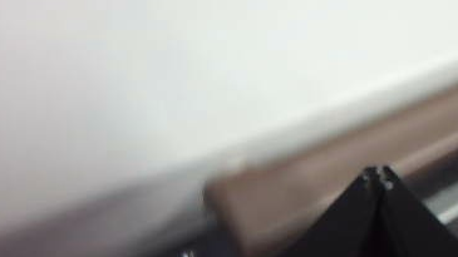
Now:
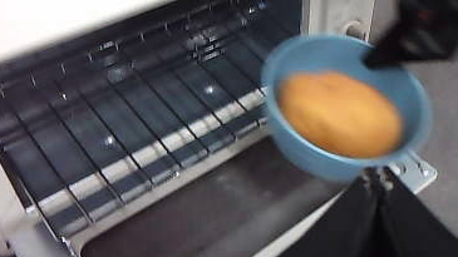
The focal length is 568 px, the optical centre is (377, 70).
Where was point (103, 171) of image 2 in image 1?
out of view
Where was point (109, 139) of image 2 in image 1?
hidden
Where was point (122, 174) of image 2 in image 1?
out of view
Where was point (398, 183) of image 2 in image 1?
on the gripper
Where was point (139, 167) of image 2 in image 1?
out of view
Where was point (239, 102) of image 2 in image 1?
hidden
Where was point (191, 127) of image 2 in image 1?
hidden
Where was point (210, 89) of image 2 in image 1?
hidden
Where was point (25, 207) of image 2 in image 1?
out of view
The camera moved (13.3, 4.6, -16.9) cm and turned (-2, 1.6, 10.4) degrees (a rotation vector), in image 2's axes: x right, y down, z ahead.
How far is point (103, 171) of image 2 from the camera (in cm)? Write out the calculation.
In image 1: out of view, so can't triangulate
Depth ≈ 44.7 cm
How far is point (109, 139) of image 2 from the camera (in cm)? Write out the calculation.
In image 1: hidden, so can't triangulate
Depth ≈ 49.8 cm
